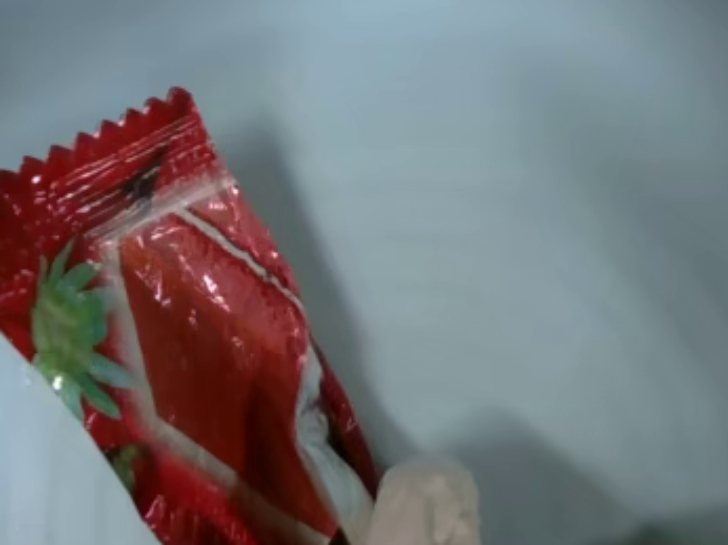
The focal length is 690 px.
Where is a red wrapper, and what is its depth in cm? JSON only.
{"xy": [112, 257], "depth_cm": 8.9}
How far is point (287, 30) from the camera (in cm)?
9.2
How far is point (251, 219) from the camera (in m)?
0.090
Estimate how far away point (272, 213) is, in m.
0.096
